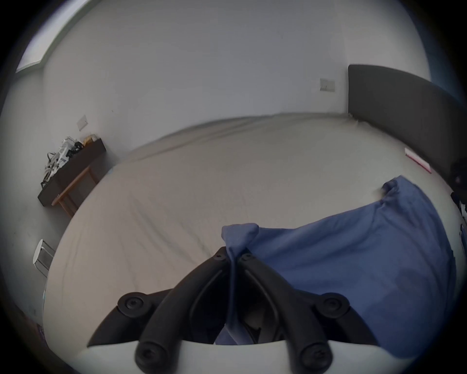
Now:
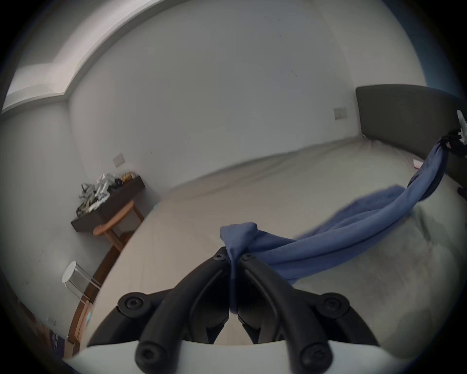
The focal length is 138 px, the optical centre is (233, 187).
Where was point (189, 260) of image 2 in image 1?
[115, 224]
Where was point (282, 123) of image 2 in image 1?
[257, 84]
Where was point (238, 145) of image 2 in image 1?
[204, 103]
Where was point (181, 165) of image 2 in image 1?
[142, 124]
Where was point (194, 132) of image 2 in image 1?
[157, 88]
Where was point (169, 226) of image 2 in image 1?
[113, 188]
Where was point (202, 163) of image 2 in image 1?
[163, 122]
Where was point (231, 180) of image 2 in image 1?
[188, 138]
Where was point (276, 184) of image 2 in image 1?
[234, 142]
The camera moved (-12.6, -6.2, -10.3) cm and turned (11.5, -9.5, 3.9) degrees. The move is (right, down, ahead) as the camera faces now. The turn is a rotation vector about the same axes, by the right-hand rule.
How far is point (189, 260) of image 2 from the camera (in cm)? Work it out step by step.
Match in image 1: (115, 224)
Lens distortion: too large to triangulate
Depth by eye ≈ 41.7 cm
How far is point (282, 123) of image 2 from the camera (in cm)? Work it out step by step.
Match in image 1: (257, 84)
Lens distortion: too large to triangulate
Depth by eye ≈ 96.6 cm
